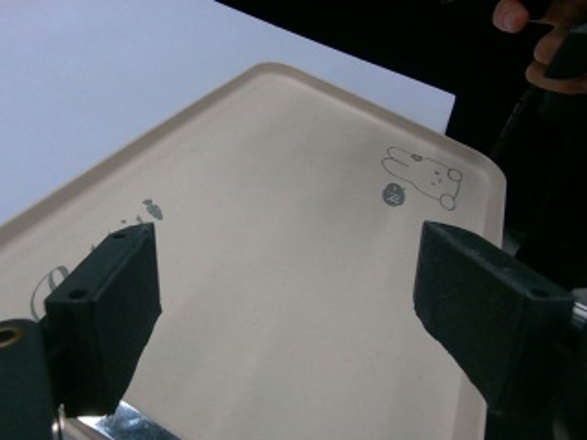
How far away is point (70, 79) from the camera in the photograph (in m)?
0.336

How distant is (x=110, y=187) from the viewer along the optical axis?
0.257 meters

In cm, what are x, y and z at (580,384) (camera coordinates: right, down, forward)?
(4.4, 2.5, 6.6)

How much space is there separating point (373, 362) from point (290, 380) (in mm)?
51

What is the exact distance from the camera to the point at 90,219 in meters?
0.235

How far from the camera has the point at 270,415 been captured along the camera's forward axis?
0.190 metres

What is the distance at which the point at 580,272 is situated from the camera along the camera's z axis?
42.7 cm

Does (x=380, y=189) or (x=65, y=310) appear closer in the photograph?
(x=65, y=310)

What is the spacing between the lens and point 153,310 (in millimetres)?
91

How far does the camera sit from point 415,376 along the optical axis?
8.98 inches

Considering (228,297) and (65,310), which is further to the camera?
(228,297)

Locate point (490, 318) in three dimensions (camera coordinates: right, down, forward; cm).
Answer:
(3.7, 1.8, 7.8)

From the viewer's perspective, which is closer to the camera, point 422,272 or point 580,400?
point 580,400

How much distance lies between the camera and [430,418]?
0.214 metres

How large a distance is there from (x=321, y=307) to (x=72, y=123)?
9.30 inches

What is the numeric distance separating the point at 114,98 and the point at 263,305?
0.233 meters

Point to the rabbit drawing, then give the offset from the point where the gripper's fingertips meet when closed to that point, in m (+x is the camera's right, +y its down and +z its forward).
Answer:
(420, 176), offset (0.114, -0.046, 0.255)

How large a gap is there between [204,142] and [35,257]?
0.156m
